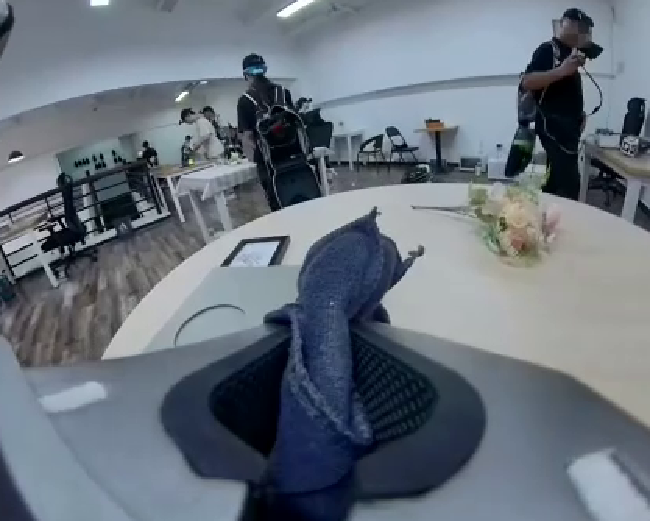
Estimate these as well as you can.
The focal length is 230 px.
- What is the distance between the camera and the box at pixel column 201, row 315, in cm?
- 27.2 cm
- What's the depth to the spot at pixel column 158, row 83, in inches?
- 98.6 in
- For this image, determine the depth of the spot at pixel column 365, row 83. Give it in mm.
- 3678 mm
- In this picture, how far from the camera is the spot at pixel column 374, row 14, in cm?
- 264.7 cm
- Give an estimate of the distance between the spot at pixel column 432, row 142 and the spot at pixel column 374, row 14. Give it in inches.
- 103.2 in
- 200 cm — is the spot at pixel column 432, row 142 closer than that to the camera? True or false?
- false
